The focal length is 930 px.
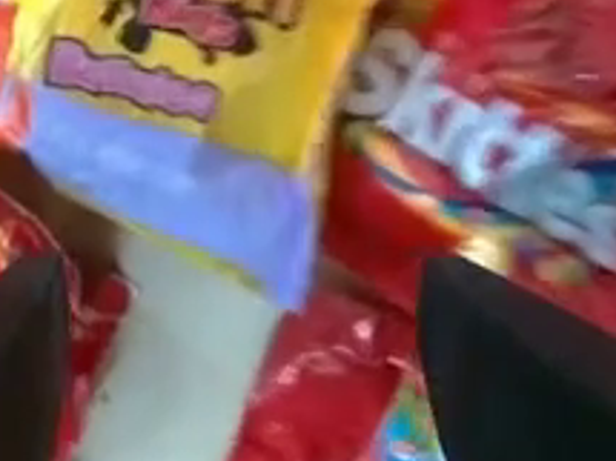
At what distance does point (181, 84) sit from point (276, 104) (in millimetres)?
13

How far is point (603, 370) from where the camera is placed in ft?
0.266

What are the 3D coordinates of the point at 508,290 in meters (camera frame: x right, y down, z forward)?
(0.019, 0.006, 0.098)

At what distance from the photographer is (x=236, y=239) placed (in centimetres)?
12.7

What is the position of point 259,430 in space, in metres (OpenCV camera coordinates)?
(-0.009, 0.034, 0.166)

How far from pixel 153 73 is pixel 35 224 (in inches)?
1.69

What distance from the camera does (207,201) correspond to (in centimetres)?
12.6

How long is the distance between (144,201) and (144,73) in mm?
17

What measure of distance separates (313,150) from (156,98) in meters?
0.023

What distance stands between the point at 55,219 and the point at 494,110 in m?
0.076

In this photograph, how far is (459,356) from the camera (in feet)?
0.318

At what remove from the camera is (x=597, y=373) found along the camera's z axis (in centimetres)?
8.0

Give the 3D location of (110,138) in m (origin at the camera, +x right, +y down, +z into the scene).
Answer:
(-0.027, -0.012, 0.123)

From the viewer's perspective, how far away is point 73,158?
12.3cm

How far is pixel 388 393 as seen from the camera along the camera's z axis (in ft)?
0.514

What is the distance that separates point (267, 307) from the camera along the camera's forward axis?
0.530 feet

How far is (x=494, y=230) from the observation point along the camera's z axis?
5.29 inches

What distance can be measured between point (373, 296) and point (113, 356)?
51 millimetres
